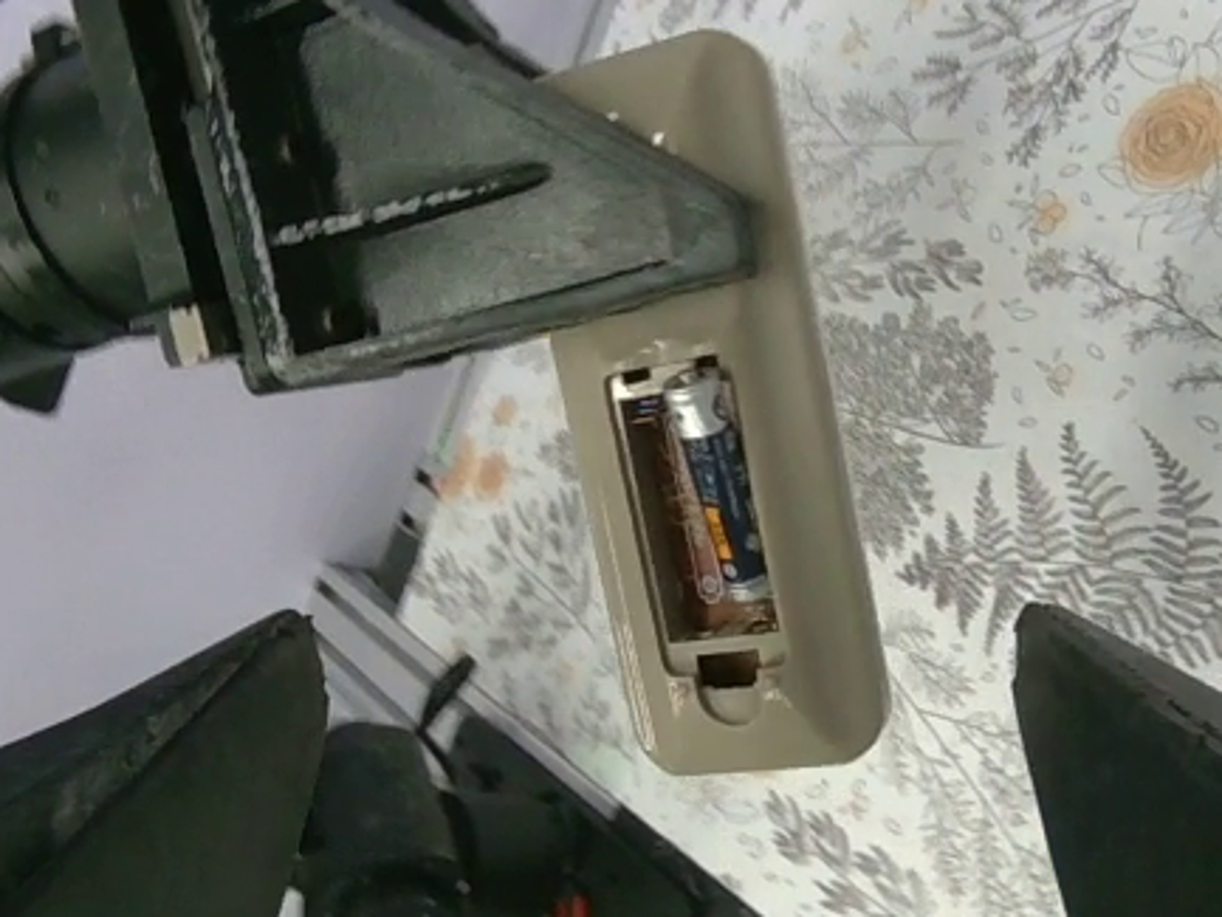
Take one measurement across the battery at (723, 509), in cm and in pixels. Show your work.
Actual size ≈ 4.2 cm
Endpoints: (690, 370), (746, 603)
Apparent size = √((746 - 690)² + (603 - 370)²) = 240 px
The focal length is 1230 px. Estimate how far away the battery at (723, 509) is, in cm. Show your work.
Distance from the camera = focal length × actual size / apparent size = 1230 × 4.2 / 240 = 21.5 cm
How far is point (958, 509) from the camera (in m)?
0.47
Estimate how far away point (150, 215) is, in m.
0.21
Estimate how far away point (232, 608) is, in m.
0.79
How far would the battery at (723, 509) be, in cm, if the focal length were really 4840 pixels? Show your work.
Distance from the camera = focal length × actual size / apparent size = 4840 × 4.2 / 240 = 84.7 cm
